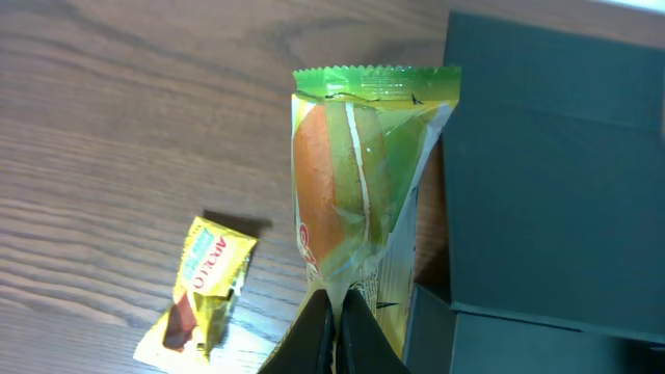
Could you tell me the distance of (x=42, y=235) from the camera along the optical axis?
0.868 ft

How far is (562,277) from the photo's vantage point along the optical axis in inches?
8.24

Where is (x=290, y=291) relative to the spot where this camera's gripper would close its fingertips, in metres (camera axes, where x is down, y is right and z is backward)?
(0.049, -0.035, -0.174)

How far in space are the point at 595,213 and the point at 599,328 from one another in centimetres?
8.4

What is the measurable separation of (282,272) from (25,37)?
29.1 cm

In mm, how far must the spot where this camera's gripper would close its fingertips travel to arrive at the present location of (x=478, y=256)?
146

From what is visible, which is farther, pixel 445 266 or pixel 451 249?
pixel 445 266

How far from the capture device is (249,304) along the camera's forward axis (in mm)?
267

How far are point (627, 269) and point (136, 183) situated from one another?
36.0cm

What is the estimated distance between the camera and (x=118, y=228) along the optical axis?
0.268m

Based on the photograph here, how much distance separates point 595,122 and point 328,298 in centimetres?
31.7

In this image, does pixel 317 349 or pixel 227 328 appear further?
pixel 227 328

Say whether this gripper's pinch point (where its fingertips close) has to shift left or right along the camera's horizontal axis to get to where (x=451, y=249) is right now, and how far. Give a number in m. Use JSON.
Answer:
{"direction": "right", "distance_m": 0.074}

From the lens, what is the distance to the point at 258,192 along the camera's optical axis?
0.905 ft

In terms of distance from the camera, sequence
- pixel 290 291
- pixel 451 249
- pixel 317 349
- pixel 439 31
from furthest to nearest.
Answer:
pixel 439 31, pixel 290 291, pixel 451 249, pixel 317 349

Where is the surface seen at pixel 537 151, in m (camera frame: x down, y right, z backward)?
(-0.029, 0.160, -0.264)

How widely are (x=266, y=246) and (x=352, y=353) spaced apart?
0.723 ft

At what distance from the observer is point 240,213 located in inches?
10.77

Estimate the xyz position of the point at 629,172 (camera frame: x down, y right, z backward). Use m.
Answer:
(-0.011, 0.232, -0.263)

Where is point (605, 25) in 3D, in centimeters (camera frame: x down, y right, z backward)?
(-14.8, 24.7, -30.5)

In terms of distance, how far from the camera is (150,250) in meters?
0.267

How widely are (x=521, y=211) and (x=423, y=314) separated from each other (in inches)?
3.99

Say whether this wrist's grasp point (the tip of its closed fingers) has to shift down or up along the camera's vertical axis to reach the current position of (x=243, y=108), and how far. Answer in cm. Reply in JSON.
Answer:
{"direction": "up", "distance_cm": 10.0}

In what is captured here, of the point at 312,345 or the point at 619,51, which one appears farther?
the point at 619,51

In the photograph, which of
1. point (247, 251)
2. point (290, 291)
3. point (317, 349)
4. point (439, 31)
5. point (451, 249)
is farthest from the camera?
point (439, 31)

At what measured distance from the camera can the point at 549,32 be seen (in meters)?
0.301

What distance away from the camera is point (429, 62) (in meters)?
0.294
